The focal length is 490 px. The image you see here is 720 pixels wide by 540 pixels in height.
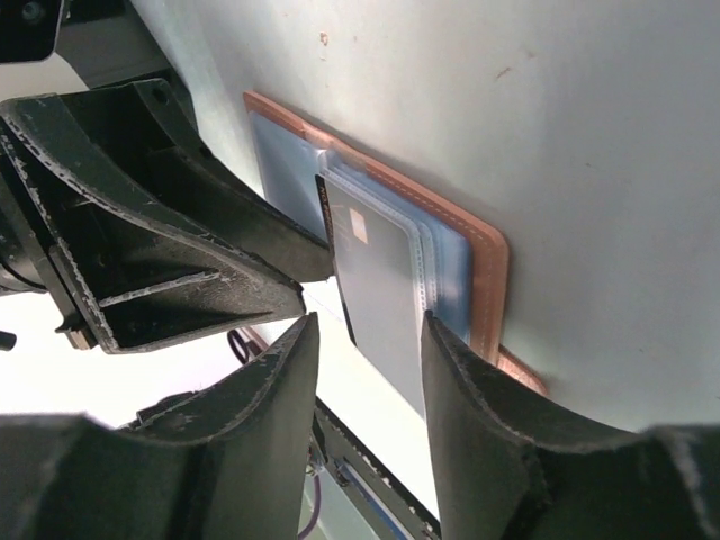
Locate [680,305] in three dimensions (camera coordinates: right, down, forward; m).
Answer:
(0.057, 0.006, 0.083)

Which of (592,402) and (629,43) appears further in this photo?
(592,402)

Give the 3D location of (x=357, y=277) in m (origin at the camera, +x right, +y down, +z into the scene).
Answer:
(-0.001, 0.003, 0.177)

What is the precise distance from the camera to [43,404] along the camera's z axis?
70.5cm

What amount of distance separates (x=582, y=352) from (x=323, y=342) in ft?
0.727

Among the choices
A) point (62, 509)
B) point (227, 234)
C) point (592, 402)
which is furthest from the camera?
point (227, 234)

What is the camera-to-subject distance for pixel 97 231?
0.191 m

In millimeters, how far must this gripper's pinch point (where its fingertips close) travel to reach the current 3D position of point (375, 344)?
43

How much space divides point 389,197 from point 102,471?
0.116 meters

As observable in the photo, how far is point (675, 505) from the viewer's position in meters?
0.030

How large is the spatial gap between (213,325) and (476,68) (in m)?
0.138

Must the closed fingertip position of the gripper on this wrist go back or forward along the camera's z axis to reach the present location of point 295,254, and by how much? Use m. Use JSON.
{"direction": "forward", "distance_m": 0.060}

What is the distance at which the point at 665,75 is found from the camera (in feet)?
0.228

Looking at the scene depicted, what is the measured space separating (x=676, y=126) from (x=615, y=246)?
0.025 meters

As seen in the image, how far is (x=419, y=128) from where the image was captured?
0.418 feet

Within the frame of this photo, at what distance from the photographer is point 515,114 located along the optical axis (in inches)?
3.82

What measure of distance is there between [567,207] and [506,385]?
37mm

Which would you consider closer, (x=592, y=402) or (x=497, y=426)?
(x=497, y=426)

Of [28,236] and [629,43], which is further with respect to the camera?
[28,236]

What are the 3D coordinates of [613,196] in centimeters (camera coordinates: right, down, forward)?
(4.6, -1.3, 8.6)

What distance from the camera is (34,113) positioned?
16.9cm

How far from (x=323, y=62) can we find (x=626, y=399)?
12.9 cm

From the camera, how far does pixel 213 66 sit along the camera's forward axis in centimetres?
26.2

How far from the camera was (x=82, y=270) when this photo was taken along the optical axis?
185mm

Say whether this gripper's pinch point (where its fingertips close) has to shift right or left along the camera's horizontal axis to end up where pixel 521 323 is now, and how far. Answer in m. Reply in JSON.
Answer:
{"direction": "right", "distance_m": 0.039}

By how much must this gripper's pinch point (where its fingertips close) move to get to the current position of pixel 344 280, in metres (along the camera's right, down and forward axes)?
(-0.009, -0.013, 0.040)

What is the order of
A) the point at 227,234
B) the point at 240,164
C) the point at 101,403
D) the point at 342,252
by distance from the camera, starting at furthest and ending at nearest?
the point at 101,403 → the point at 240,164 → the point at 227,234 → the point at 342,252
